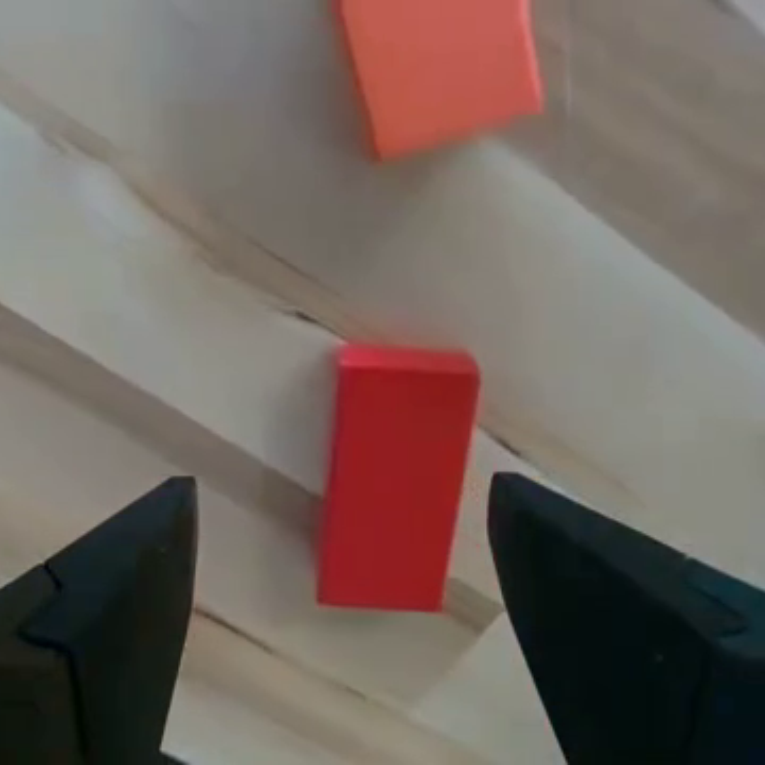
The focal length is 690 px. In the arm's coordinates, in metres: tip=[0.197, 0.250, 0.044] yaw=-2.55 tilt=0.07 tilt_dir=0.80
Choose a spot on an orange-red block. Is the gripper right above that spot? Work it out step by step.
Orange-red block: pixel (406, 385)
Where the gripper would land: (349, 402)
Error right in the picture ≈ 0.011 m
Error up in the picture ≈ 0.004 m
Picture right, in the arm's axes = (cos(yaw), sin(yaw)) = (cos(-2.55), sin(-2.55)) = (-0.830, -0.558)
Picture up, in the arm's axes = (-sin(yaw), cos(yaw)) = (0.558, -0.830)
Move = error right × picture right + error up × picture up = 0.011 × (-0.830, -0.558) + 0.004 × (0.558, -0.830) = (-0.007, -0.009) m
Goal = tip + move = (0.197, 0.250) + (-0.007, -0.009) = (0.190, 0.241) m
Distance to move = √((-0.007)² + (-0.009)²) = 0.011 m
Lined up (within 0.02 m)? 0.011 < 0.02, so yes
